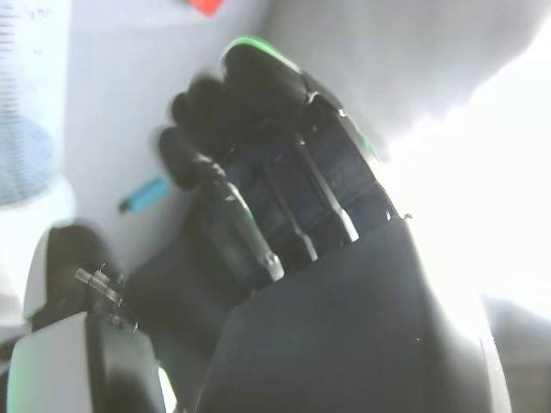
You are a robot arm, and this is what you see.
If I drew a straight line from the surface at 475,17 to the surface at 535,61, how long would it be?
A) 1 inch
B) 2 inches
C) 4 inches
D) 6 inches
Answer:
C)
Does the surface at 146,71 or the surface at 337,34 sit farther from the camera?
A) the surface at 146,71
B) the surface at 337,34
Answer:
B)
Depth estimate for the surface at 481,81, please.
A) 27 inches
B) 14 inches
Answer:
B)
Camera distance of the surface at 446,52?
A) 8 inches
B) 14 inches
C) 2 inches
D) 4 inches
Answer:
B)
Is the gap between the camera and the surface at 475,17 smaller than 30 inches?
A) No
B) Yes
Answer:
B)
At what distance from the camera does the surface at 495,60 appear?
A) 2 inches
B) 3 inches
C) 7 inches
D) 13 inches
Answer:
D)
